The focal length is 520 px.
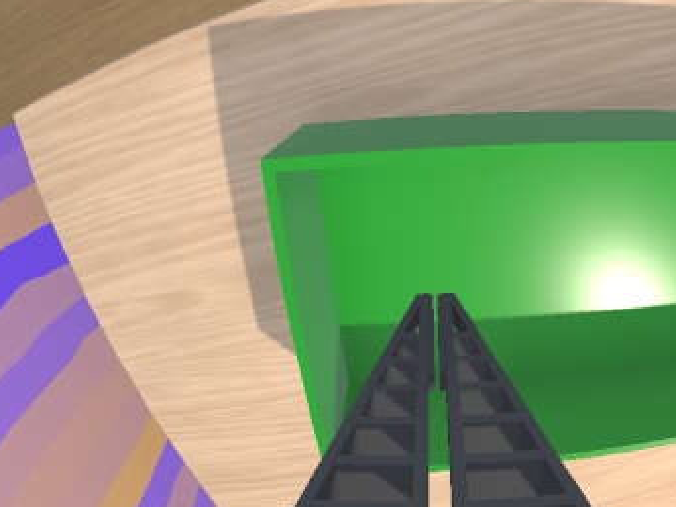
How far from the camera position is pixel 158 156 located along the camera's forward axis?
32.9 cm

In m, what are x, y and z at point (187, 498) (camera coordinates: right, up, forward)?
(-0.222, -0.340, 0.659)

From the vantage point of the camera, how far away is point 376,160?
219 millimetres

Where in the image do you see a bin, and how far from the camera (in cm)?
(570, 260), 31.0 cm

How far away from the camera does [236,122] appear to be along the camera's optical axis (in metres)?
0.311

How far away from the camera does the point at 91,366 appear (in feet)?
1.852

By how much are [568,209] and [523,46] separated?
105 mm

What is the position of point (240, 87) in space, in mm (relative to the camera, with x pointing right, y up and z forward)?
(-61, 99, 301)

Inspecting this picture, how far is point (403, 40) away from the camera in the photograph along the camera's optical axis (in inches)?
10.81

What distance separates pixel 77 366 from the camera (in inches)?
21.35

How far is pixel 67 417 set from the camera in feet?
1.655

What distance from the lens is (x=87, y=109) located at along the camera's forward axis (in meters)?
0.323
